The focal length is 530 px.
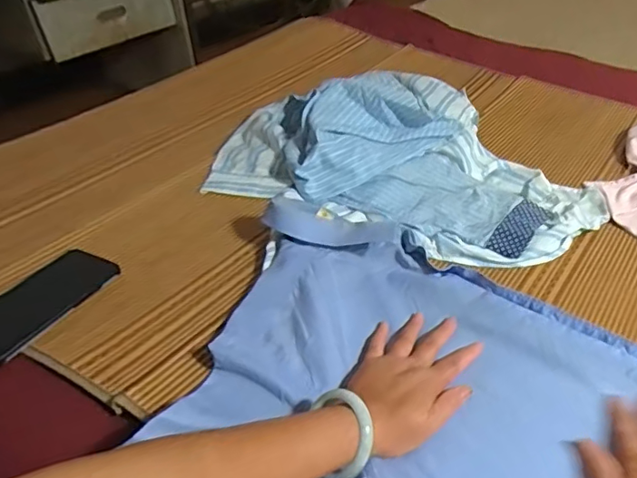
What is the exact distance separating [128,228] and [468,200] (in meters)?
0.465

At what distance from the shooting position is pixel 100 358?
57.6 cm

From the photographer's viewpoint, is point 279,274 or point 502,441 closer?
point 502,441

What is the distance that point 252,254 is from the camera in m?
0.694

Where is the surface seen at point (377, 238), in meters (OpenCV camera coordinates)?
(0.075, -0.001, 0.640)

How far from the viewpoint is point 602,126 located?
2.985ft

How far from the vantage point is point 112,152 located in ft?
3.037

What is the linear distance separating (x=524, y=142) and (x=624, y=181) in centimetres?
20.3

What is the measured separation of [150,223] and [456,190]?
0.430m

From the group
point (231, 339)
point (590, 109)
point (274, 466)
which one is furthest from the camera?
point (590, 109)

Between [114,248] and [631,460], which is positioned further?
[114,248]

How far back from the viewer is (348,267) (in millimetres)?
652

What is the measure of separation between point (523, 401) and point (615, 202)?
1.303ft

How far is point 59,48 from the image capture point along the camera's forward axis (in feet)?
5.445

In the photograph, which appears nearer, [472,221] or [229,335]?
[229,335]

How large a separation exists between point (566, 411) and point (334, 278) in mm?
294

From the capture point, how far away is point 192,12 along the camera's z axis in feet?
7.561

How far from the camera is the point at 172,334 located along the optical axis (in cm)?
59.7

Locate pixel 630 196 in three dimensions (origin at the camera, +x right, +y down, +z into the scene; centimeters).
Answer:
(48.0, -6.6, 73.6)

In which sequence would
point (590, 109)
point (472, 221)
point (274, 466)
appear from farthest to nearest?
1. point (590, 109)
2. point (472, 221)
3. point (274, 466)

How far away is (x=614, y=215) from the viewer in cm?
70.5

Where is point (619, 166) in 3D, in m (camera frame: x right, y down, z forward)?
(0.516, -0.125, 0.823)

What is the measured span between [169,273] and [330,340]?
22.9 centimetres
